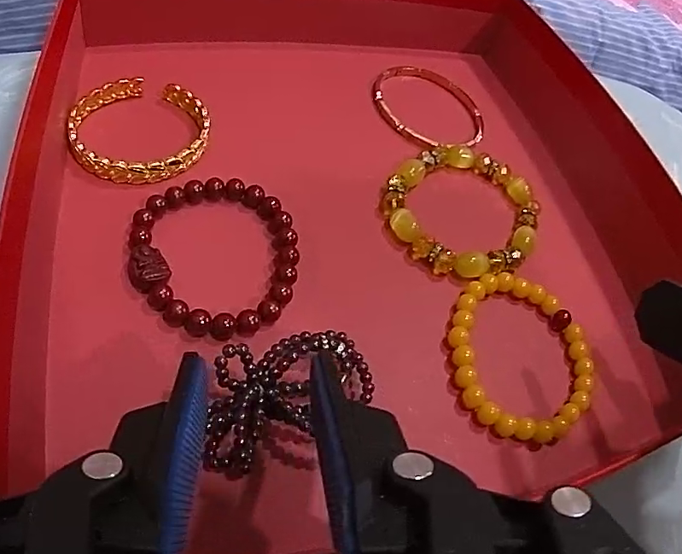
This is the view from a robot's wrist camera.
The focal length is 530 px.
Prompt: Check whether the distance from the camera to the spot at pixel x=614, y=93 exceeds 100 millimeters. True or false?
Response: True

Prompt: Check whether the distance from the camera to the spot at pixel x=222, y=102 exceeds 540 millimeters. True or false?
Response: False

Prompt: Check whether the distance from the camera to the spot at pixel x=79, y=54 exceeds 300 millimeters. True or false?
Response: False

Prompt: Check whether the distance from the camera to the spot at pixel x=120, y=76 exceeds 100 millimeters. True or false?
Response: True

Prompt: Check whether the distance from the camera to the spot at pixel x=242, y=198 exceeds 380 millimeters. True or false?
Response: False

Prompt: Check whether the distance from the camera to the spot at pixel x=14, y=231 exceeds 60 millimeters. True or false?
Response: True

